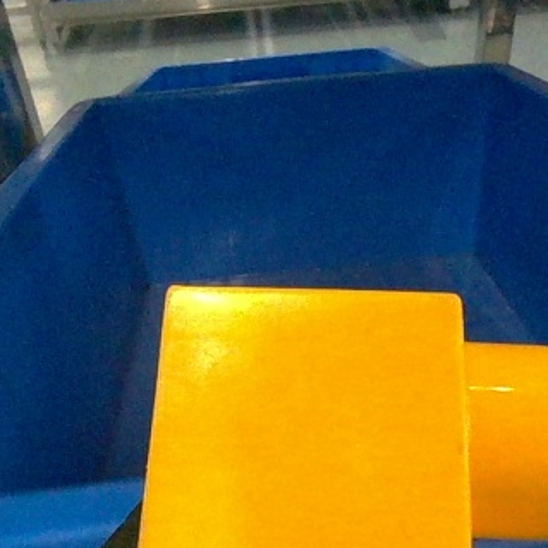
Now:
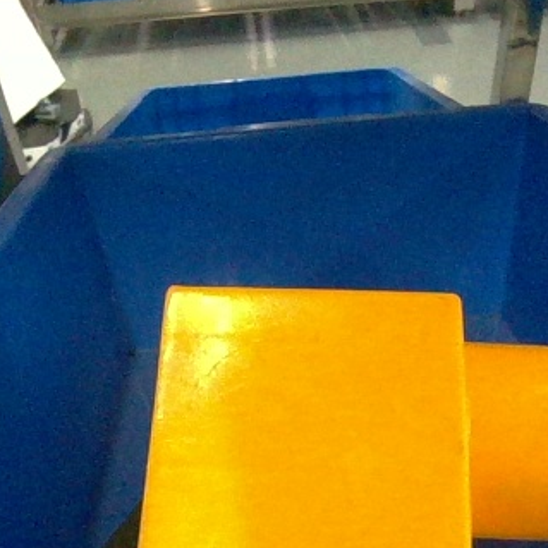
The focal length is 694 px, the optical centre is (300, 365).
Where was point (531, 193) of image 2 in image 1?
[499, 140]
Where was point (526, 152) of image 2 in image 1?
[494, 104]
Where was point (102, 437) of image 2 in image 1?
[121, 352]
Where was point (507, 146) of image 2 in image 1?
[478, 100]
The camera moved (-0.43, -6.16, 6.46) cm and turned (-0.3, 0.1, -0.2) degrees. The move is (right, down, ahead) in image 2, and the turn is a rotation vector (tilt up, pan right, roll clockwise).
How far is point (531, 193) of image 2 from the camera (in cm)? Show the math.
Match in image 1: (499, 140)
Lens distortion: small
Corrected for the turn = (499, 140) rotated by (0.3, -0.1, 0.2) degrees = (499, 137)
Disparity in y = 137 - 193 = -56 px
Pixels from centre = 137 - 365 = -228 px
Depth = (focal length * move down - pixels from centre * move ahead) / disparity = (694 * (-6.16) - (-228) * 6.46) / (-56) = (-4275.04 - (-1472.88)) / (-56) = -2802.16 / (-56) = 50.0 cm
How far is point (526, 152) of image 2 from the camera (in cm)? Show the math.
Match in image 1: (494, 104)
Lens distortion: small
Corrected for the turn = (494, 104) rotated by (0.3, -0.1, 0.2) degrees = (494, 101)
Disparity in y = 101 - 152 = -51 px
Pixels from centre = 101 - 365 = -264 px
Depth = (focal length * move down - pixels from centre * move ahead) / disparity = (694 * (-6.16) - (-264) * 6.46) / (-51) = (-4275.04 - (-1705.44)) / (-51) = -2569.6 / (-51) = 50.4 cm
